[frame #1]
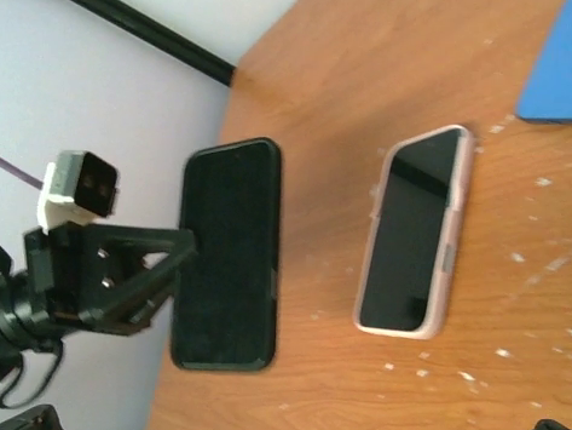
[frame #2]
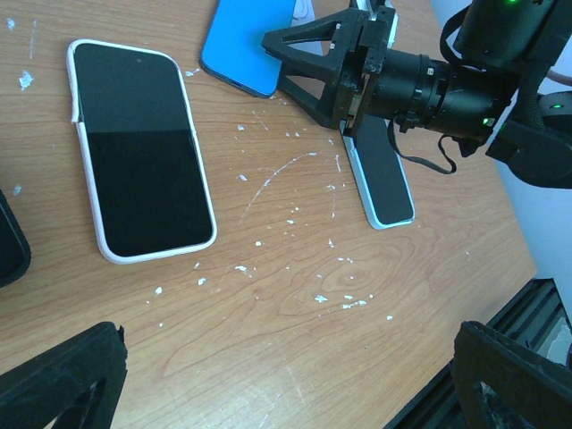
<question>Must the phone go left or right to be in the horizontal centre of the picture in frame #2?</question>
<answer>right</answer>
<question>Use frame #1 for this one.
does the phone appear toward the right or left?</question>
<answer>right</answer>
